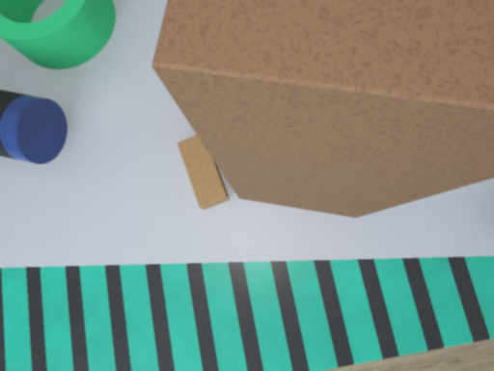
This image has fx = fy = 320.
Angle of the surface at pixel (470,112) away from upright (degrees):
0 deg
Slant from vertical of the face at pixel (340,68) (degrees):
90 deg
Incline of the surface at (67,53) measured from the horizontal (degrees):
90 deg
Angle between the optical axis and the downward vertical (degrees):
11 deg
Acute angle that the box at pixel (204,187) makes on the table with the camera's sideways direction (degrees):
69 deg
